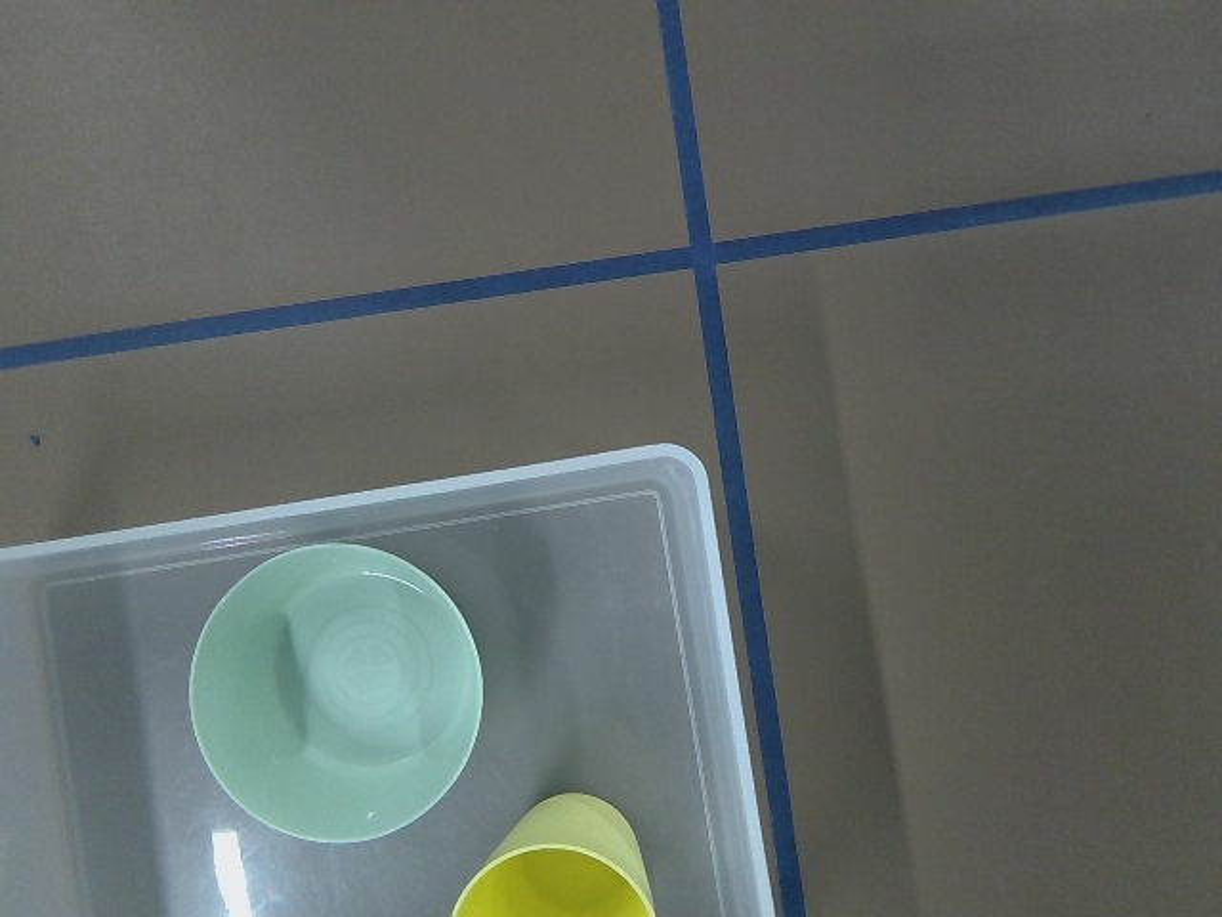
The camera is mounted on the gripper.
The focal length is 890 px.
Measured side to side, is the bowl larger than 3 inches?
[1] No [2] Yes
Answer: [2] Yes
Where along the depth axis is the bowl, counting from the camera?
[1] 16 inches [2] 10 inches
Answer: [1] 16 inches
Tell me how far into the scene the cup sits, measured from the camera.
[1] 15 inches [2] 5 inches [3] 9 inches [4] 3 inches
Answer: [1] 15 inches
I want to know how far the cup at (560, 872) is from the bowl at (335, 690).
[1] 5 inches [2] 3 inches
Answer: [1] 5 inches
